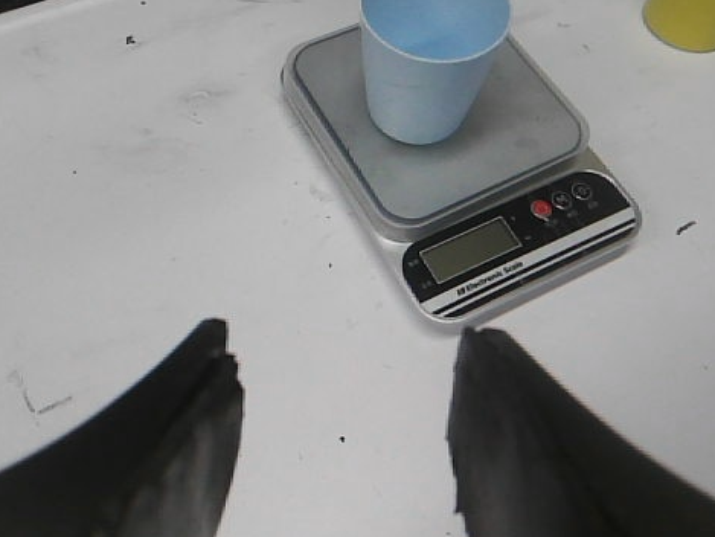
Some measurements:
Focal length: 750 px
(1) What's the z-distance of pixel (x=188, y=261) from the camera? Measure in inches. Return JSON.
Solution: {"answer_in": 17}
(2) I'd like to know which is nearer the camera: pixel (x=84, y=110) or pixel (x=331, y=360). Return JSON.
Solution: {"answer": "pixel (x=331, y=360)"}
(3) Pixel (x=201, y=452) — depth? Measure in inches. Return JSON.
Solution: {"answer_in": 4}
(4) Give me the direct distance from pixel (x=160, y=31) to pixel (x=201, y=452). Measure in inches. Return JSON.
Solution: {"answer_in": 18}
